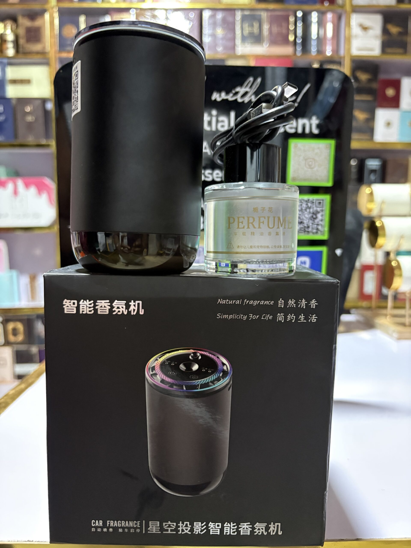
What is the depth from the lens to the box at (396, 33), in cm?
130.7
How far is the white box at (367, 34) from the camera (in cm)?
130.5
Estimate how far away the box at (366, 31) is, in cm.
130.5
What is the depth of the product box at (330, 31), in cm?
131.2
